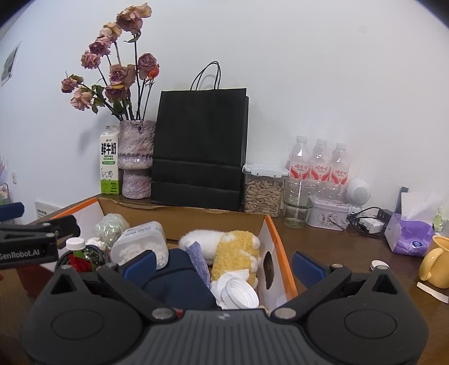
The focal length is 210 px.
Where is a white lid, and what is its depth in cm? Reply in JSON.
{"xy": [258, 170], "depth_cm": 51.6}
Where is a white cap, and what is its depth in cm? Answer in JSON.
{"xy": [75, 243], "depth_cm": 22.6}
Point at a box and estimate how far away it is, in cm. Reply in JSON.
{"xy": [276, 288], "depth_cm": 19.7}
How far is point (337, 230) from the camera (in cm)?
48.6
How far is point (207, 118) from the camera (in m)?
0.513
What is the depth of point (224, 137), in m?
0.513
